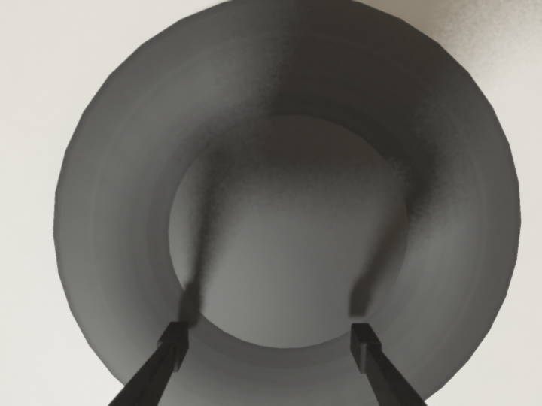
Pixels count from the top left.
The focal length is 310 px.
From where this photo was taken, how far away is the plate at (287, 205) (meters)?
Roughly 0.134 m from the viewpoint.

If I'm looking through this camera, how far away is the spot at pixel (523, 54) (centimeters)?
That's 13.2 cm.

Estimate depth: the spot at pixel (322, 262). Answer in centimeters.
13.9 cm from the camera.

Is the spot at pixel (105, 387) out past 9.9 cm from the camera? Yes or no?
Yes.

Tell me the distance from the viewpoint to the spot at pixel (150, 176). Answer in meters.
Approximately 0.126 m.

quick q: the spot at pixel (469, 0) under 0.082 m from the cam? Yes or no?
No.

